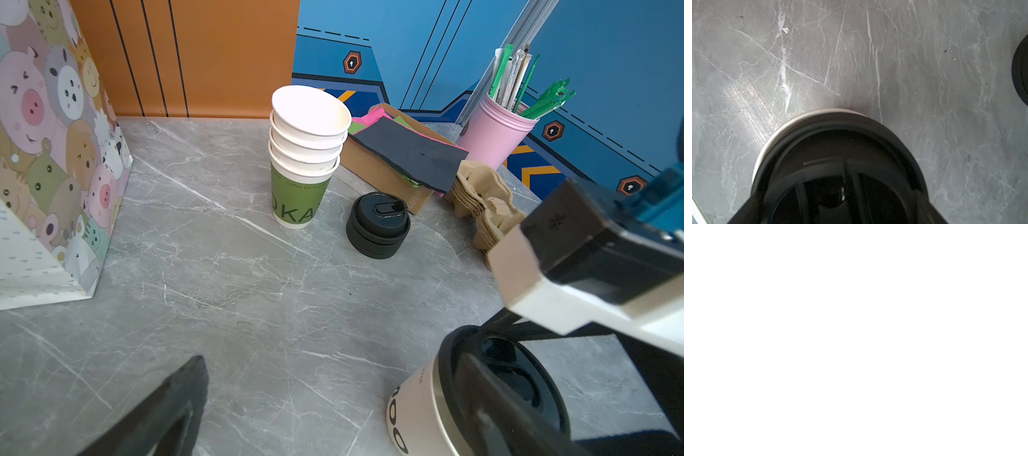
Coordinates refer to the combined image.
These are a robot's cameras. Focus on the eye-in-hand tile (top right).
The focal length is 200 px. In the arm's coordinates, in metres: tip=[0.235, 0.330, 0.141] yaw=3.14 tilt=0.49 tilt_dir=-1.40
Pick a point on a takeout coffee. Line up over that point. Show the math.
Takeout coffee: pixel (838, 144)
Going straight down, the gripper lands at: (835, 201)
Error right in the image ≈ 0.002 m
Error up in the image ≈ 0.028 m
Image right, in the arm's axes = (cos(yaw), sin(yaw)) = (cos(3.14), sin(3.14)) = (-1.000, 0.002)
Image up, in the arm's axes = (-sin(yaw), cos(yaw)) = (-0.002, -1.000)
Move = error right · image right + error up · image up = 0.002 · (-1.000, 0.002) + 0.028 · (-0.002, -1.000) = (-0.002, -0.028) m
New position = tip + move = (0.235, 0.330) + (-0.002, -0.028) = (0.233, 0.302) m
Length of the move = √((-0.002)² + (-0.028)²) = 0.028 m
Already lined up (within 0.02 m)? 0.028 ≥ 0.02, so no
